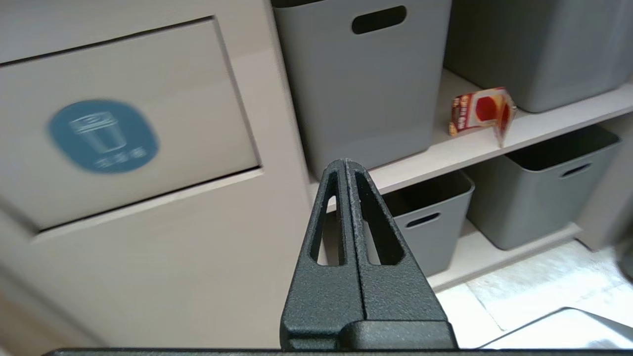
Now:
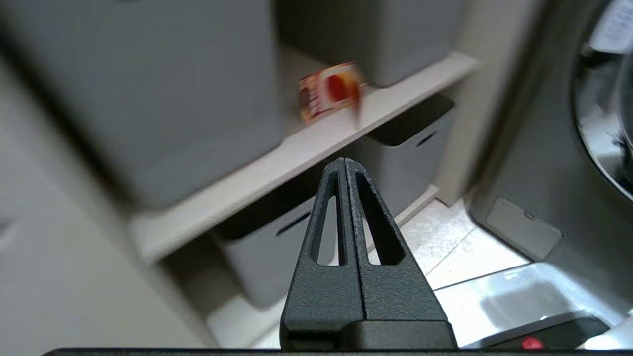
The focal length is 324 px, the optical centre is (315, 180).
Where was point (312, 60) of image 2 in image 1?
[468, 83]
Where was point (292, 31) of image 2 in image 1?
[449, 55]
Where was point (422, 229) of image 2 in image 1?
[552, 266]
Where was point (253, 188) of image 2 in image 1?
[399, 180]
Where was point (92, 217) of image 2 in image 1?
[298, 173]
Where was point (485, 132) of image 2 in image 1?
out of view
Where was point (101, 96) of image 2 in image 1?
[320, 94]
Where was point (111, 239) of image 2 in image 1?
[302, 192]
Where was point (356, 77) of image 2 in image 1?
[508, 101]
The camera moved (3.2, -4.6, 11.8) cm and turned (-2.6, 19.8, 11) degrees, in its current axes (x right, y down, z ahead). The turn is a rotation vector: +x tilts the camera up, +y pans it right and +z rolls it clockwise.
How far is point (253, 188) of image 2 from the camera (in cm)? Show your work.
Match in image 1: (399, 180)
Lens distortion: small
With the camera's turn undone = (399, 180) rotated by (2.6, -19.8, -11) degrees = (283, 160)
Disparity in x = 283 - 253 = 30 px
Pixels from centre = 283 - 315 = -32 px
Depth = (focal length * move right - pixels from centre * move ahead) / disparity = (324 * 3.2 - (-32) * 11.8) / 30 = (1036.8 - (-377.6)) / 30 = 1414.4 / 30 = 47.1 cm
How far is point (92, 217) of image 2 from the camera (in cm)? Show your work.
Match in image 1: (298, 173)
Lens distortion: small
With the camera's turn undone = (298, 173) rotated by (2.6, -19.8, -11) degrees = (177, 172)
Disparity in x = 177 - 92 = 85 px
Pixels from centre = 177 - 315 = -138 px
Depth = (focal length * move right - pixels from centre * move ahead) / disparity = (324 * 3.2 - (-138) * 11.8) / 85 = (1036.8 - (-1628.4)) / 85 = 2665.2 / 85 = 31.4 cm
